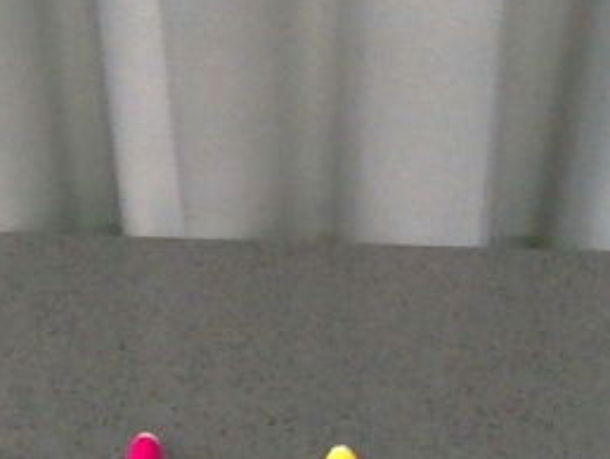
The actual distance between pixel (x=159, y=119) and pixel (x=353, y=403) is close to 8 in.
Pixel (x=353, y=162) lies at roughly 25 in from the camera.
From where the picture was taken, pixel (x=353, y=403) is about 20 in away.
